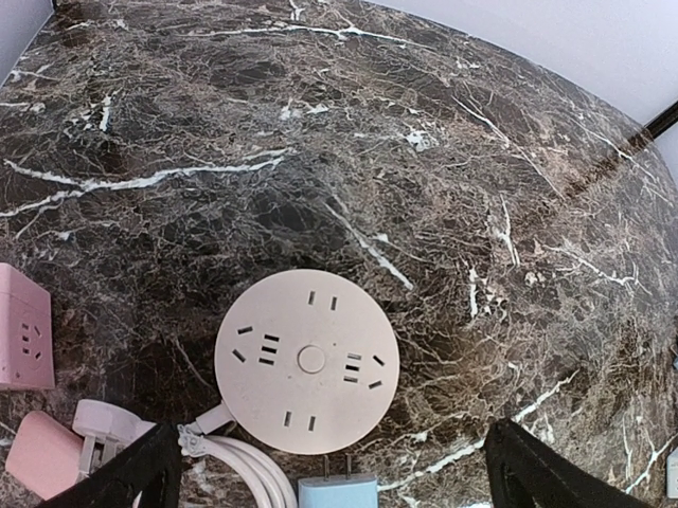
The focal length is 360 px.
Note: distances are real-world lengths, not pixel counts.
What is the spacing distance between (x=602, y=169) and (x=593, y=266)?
0.621 feet

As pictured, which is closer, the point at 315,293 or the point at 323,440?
the point at 323,440

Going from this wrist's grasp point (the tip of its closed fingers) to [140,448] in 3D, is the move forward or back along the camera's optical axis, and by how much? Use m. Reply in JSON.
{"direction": "back", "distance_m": 0.020}

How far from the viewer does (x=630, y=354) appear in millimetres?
294

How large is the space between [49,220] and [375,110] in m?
0.279

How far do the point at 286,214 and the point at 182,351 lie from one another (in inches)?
4.43

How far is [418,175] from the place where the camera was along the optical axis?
11.46 inches

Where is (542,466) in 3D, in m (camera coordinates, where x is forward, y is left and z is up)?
(0.064, -0.049, -0.049)

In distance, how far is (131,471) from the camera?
6.4 centimetres

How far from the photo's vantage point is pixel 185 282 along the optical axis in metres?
0.209

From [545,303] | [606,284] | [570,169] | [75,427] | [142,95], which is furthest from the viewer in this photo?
[570,169]

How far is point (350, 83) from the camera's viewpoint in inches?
12.39

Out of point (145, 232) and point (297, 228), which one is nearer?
point (145, 232)

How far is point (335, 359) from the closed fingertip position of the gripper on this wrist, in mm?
94

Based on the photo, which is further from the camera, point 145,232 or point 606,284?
point 606,284

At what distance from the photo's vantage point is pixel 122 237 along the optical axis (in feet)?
0.681

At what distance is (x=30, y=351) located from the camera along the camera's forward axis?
139 millimetres

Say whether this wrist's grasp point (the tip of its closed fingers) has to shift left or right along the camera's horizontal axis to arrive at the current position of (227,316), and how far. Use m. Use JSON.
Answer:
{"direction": "left", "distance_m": 0.055}

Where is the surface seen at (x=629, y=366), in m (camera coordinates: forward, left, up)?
(0.287, -0.324, -0.120)

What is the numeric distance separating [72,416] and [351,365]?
0.166m

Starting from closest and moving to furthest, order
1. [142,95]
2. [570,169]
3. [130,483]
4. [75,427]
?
[130,483] < [75,427] < [142,95] < [570,169]

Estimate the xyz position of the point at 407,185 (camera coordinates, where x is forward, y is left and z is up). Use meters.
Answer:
(0.283, -0.062, 0.056)

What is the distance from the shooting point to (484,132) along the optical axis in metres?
0.342

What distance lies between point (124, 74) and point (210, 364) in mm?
253

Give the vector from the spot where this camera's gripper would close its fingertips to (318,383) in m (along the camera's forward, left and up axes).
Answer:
(0.087, 0.008, -0.012)

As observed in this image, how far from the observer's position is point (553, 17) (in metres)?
0.410

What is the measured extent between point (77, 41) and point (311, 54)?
0.792 feet
